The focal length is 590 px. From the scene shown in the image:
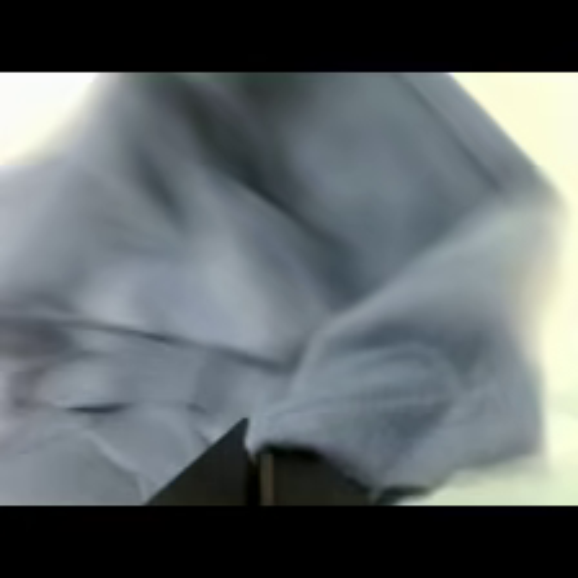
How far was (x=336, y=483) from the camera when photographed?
14.2cm

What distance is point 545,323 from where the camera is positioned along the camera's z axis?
0.630 ft

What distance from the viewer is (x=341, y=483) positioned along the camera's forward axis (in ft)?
0.47

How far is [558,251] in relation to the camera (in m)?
0.18

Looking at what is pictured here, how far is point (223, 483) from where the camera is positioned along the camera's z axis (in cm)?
14.1

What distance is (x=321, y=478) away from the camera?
5.68 inches

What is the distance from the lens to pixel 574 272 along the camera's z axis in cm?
18.2

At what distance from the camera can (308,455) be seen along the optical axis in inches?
6.31
